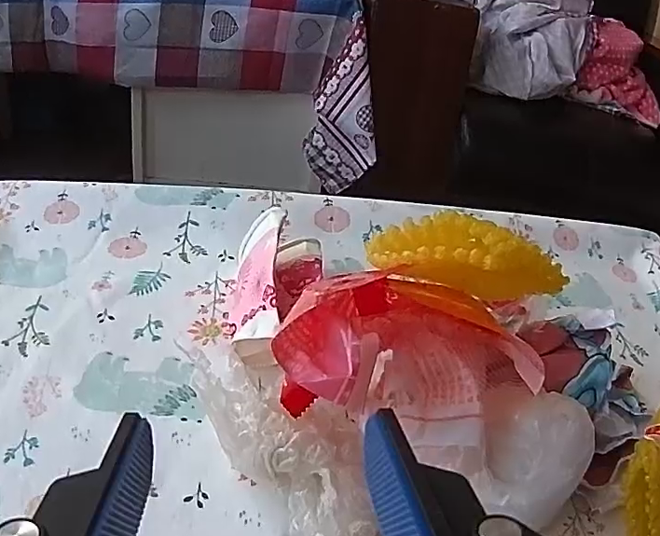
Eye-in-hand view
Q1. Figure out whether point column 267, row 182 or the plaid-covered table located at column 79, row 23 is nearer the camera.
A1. the plaid-covered table located at column 79, row 23

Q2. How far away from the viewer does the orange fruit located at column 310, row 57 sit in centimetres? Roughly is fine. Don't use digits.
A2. not in this picture

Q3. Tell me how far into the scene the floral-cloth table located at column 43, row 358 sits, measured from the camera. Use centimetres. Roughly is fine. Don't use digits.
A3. twenty-six centimetres

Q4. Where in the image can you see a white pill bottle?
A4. not visible

